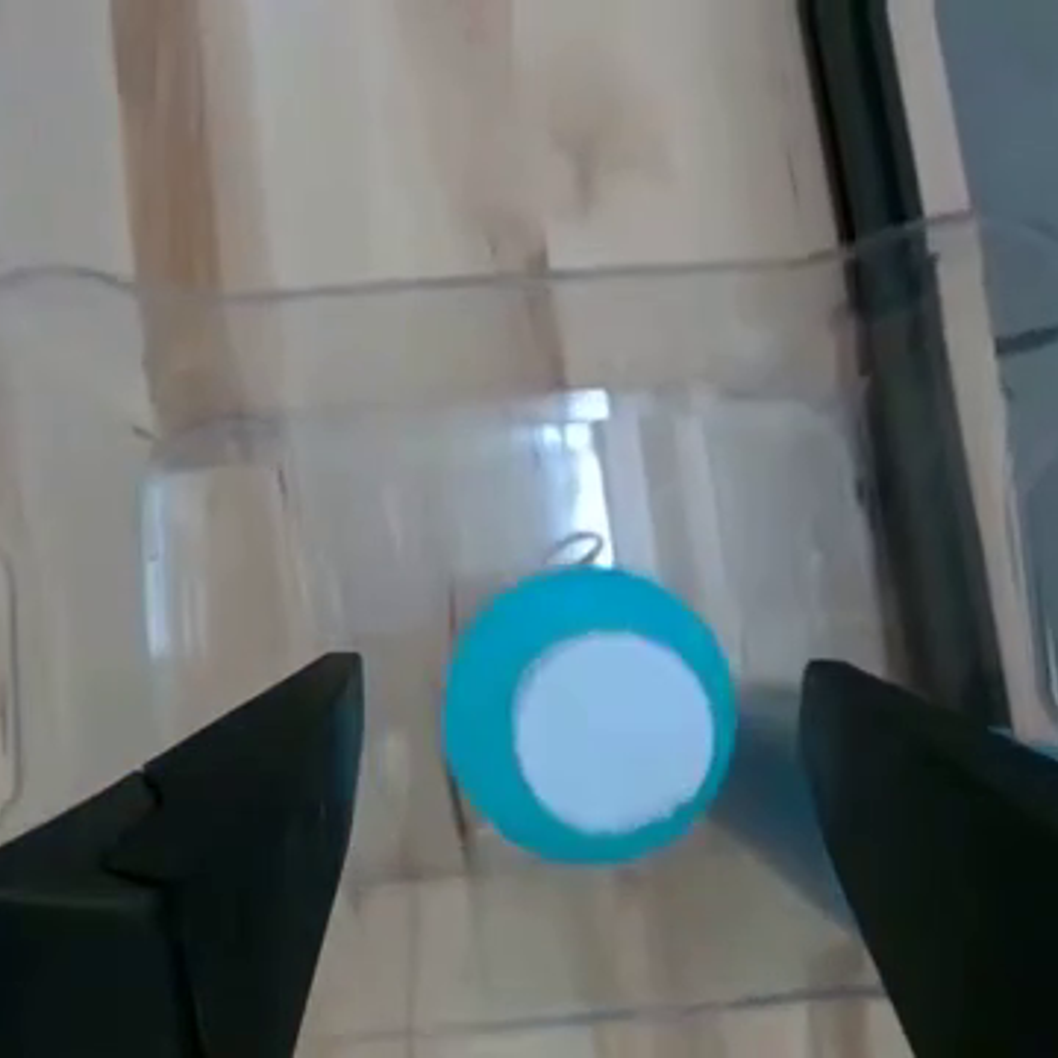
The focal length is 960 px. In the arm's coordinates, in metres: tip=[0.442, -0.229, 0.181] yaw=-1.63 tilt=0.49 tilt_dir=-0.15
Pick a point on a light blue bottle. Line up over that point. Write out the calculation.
Light blue bottle: pixel (589, 715)
Spot straight below the gripper: (557, 688)
Gap right in the image ~ 0.004 m
Gap up in the image ~ -0.004 m
Image right, in the arm's axes = (cos(yaw), sin(yaw)) = (cos(-1.63), sin(-1.63)) = (-0.059, -0.998)
Image up, in the arm's axes = (-sin(yaw), cos(yaw)) = (0.998, -0.059)
Move = gap right * image right + gap up * image up = 0.004 * (-0.059, -0.998) + (-0.004) * (0.998, -0.059) = (-0.004, -0.004) m
New position = tip + move = (0.442, -0.229) + (-0.004, -0.004) = (0.438, -0.233) m
Length of the move = sqrt((-0.004)**2 + (-0.004)**2) = 0.006 m
Lined up to begin with (within 0.02 m)? 0.006 < 0.02, so yes
